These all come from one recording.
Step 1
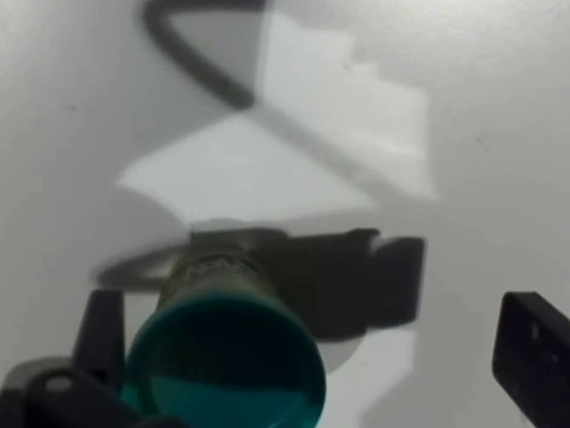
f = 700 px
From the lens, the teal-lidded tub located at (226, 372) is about 17.7 centimetres away.
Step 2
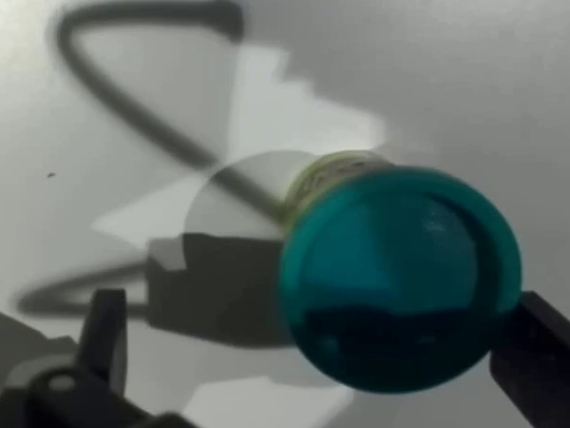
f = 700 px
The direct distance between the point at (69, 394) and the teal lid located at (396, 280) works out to 7.6 centimetres.
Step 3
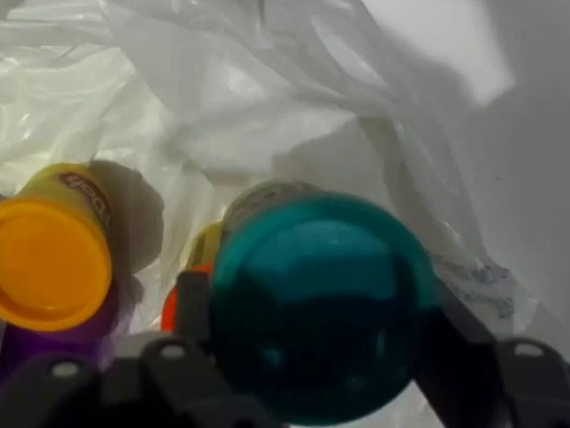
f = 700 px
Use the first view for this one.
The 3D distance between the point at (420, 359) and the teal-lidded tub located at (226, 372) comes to 8.8 centimetres.
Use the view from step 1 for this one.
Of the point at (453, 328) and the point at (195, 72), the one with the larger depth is the point at (453, 328).
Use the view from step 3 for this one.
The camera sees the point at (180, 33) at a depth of 21.4 centimetres.
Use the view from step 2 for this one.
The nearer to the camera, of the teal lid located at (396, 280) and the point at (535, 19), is the teal lid located at (396, 280).
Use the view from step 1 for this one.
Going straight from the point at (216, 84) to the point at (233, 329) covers 7.4 centimetres.
